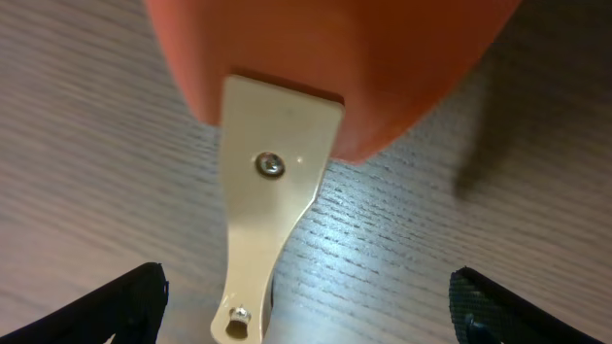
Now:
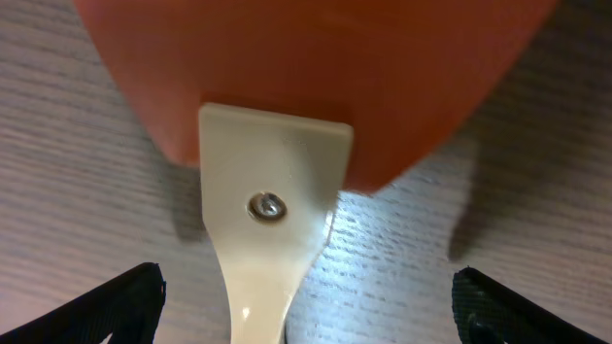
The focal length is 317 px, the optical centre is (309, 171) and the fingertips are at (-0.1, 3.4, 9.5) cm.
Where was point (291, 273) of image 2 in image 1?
[280, 233]
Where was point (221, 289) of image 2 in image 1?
[223, 240]
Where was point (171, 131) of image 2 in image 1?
[199, 97]
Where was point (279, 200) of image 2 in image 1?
[280, 160]
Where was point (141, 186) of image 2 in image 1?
[167, 141]
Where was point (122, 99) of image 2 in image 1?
[163, 66]
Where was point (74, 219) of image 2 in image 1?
[105, 165]
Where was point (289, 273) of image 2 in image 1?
[279, 232]
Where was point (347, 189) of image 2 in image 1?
[335, 158]
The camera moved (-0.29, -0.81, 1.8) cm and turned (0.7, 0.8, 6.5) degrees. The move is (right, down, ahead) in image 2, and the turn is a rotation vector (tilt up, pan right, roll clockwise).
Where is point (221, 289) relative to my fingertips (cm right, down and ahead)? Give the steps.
In image 1: (223, 240)
Lens distortion: small
With the camera's turn undone = (223, 240) rotated by (-0.7, -0.8, -6.5) degrees = (227, 254)
Disparity in y = 254 - 289 = -35 px
Pixels from centre = 254 - 171 = 83 px
Depth = (focal length * move down - pixels from centre * move ahead) / disparity = (317 * (-0.81) - 83 * 1.8) / (-35) = (-256.77 - 149.4) / (-35) = -406.17 / (-35) = 11.6 cm
Right of the camera = (x - centre x) * depth / focal length = (221 - 309) * 11.6 / 317 = -3.2 cm
Down from the camera = (y - centre y) * depth / focal length = (289 - 171) * 11.6 / 317 = 4.3 cm
From the fingertips = (right, down, depth) - fingertips = (-3.2, 4.3, 11.6) - (-0.1, 3.4, 9.5) = (-3.1, 0.9, 2.1) cm
Between the fingers? no
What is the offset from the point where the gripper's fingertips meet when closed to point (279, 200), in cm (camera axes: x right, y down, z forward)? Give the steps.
In image 1: (280, 160)
Lens distortion: small
With the camera's turn undone = (280, 160) rotated by (-0.7, -0.8, -6.5) degrees = (275, 167)
Disparity in y = 167 - 200 = -33 px
Pixels from centre = 167 - 171 = -4 px
Depth = (focal length * move down - pixels from centre * move ahead) / disparity = (317 * (-0.81) - (-4) * 1.8) / (-33) = (-256.77 - (-7.2)) / (-33) = -249.57 / (-33) = 7.6 cm
Right of the camera = (x - centre x) * depth / focal length = (279 - 309) * 7.6 / 317 = -0.7 cm
Down from the camera = (y - centre y) * depth / focal length = (200 - 171) * 7.6 / 317 = 0.7 cm
From the fingertips = (right, down, depth) - fingertips = (-0.7, 0.7, 7.6) - (-0.1, 3.4, 9.5) = (-0.6, -2.7, -1.9) cm
Between the fingers? no
